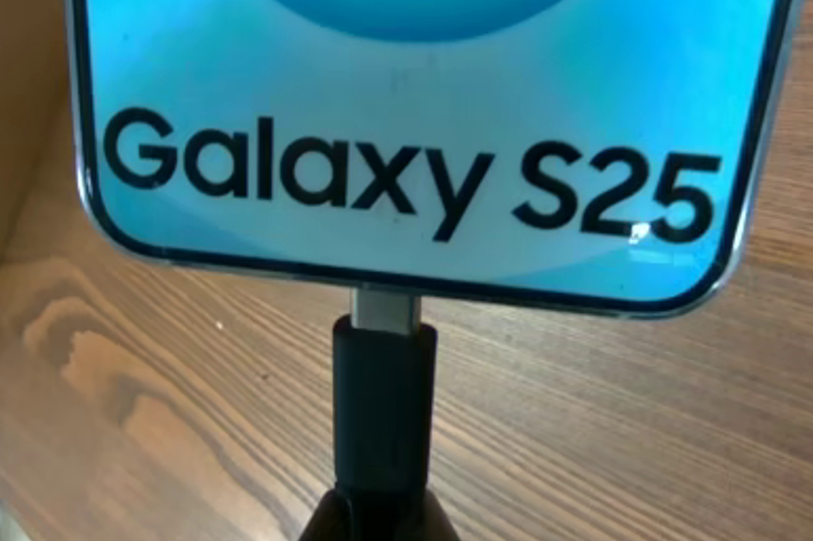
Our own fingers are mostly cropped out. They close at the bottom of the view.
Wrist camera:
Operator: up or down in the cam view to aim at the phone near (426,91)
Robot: Up
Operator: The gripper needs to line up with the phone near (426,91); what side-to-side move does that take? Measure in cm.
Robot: 0.5 centimeters to the right
